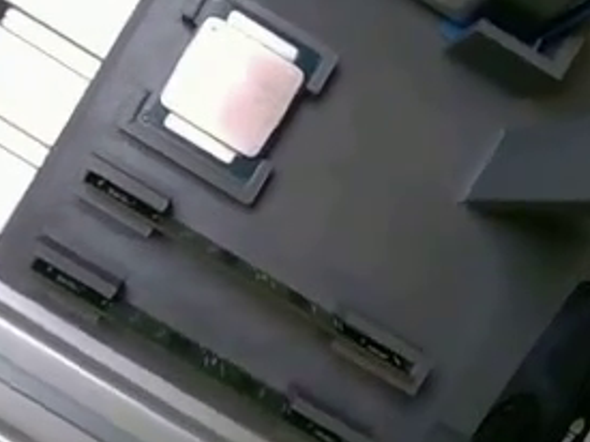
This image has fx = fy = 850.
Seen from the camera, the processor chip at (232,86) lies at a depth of 30.4 centimeters.
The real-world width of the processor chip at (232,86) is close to 4.2 centimeters.
